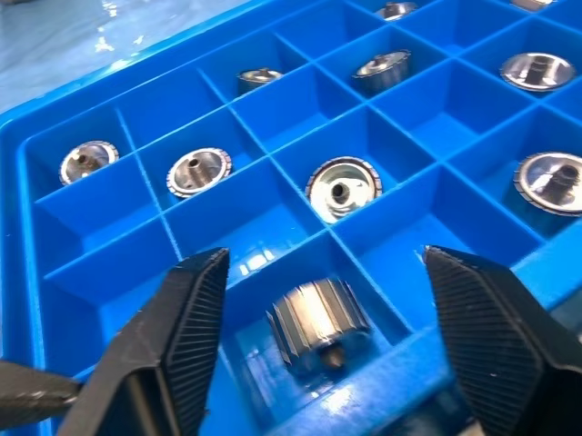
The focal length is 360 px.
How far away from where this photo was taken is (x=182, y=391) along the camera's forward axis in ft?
0.21

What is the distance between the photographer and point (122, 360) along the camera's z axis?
0.196 ft

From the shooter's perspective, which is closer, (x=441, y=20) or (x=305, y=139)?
(x=305, y=139)

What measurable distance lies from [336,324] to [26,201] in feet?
0.51

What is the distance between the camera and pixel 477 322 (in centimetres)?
7.6

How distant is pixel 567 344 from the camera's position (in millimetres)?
60

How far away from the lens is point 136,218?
205 mm

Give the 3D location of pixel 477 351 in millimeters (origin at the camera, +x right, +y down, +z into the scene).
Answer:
(41, 29, 76)

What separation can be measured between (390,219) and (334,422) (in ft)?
0.31

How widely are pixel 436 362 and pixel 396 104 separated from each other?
139 millimetres

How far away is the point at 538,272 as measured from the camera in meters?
0.10

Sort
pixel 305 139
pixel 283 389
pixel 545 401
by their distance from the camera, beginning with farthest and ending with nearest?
pixel 305 139 → pixel 283 389 → pixel 545 401

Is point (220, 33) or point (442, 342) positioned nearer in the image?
point (442, 342)

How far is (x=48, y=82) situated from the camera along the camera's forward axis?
1.071 ft

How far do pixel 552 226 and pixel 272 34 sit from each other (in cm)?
18.9

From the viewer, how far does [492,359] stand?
0.234ft

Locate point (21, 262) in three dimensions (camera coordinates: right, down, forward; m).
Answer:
(-0.110, 0.019, 0.147)

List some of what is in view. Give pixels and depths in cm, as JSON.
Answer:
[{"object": "roller", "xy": [318, 335], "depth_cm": 12.6}]
